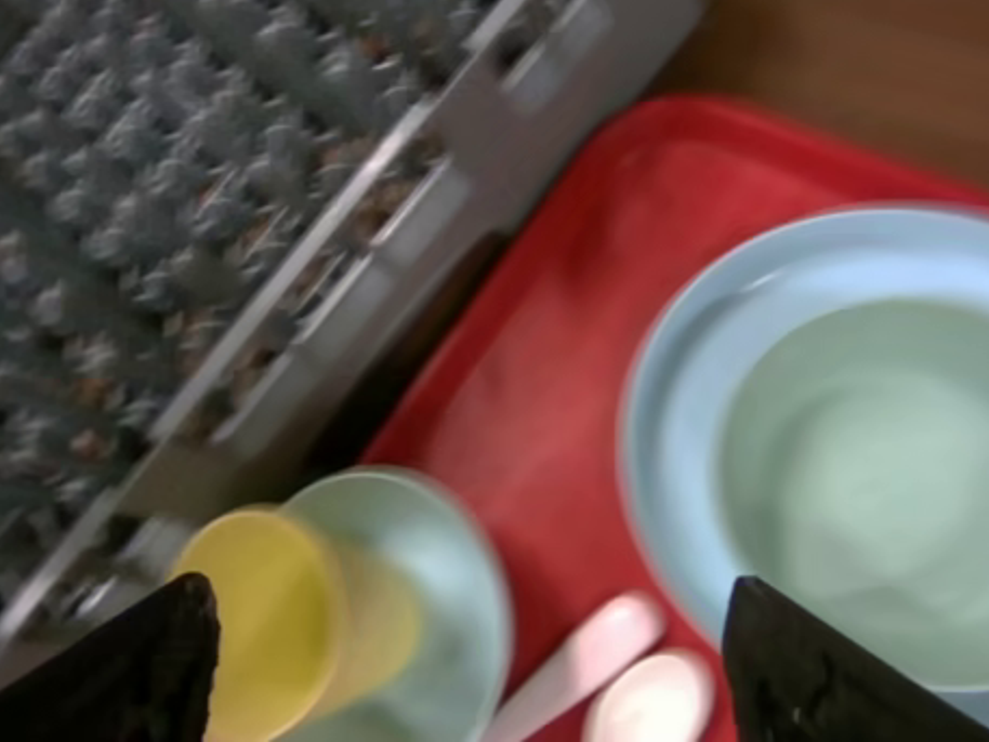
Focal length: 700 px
TCP aim correction toward the red tray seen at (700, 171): 104 mm right, then 13 mm up
